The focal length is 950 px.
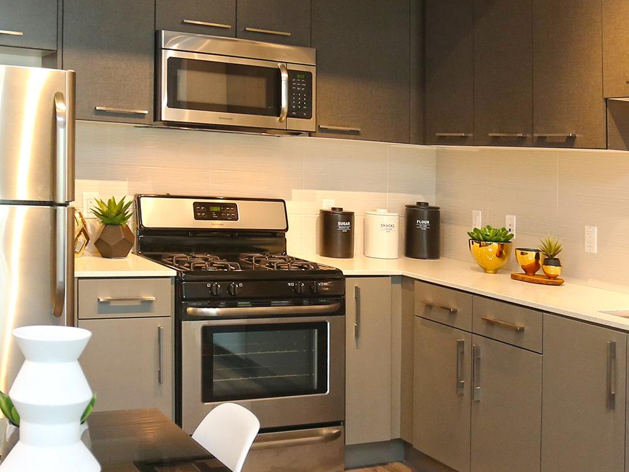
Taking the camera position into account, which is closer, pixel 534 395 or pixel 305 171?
pixel 534 395

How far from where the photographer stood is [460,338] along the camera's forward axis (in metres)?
3.86

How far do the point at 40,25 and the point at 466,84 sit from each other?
1.87m

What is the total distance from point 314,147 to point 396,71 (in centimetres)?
55

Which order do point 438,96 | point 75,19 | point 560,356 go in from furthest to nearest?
point 438,96, point 75,19, point 560,356

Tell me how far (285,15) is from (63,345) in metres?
3.17

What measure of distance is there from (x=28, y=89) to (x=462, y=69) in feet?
6.47

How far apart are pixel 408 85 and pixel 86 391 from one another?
11.5 ft

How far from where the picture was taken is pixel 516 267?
4.42 metres

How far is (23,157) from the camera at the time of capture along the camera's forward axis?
341cm

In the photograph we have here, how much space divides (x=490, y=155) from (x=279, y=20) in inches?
47.6

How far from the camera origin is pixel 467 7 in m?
4.35

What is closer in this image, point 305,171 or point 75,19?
point 75,19

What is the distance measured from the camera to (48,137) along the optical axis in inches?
136

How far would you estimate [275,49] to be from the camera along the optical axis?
4.27m

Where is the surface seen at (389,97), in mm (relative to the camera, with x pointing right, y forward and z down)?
(365, 4625, -673)

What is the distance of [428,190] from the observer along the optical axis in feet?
16.6

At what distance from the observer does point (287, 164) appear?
185 inches

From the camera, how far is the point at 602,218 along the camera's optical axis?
12.9ft

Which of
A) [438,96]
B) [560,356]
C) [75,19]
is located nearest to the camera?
[560,356]

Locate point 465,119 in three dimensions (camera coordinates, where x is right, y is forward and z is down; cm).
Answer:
(70, 436, -53)

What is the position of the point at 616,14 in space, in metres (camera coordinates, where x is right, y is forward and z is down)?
(1.10, 3.47, -0.81)

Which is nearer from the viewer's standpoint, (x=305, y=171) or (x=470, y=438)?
(x=470, y=438)
